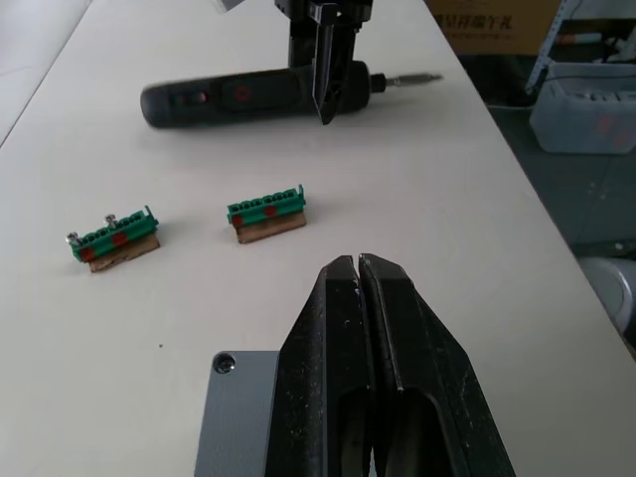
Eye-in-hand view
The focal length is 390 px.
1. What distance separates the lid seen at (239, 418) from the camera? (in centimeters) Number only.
13.2
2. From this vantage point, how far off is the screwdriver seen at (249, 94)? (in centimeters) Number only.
29.5
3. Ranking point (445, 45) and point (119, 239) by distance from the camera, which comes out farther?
point (445, 45)
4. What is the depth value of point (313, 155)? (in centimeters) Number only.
29.3
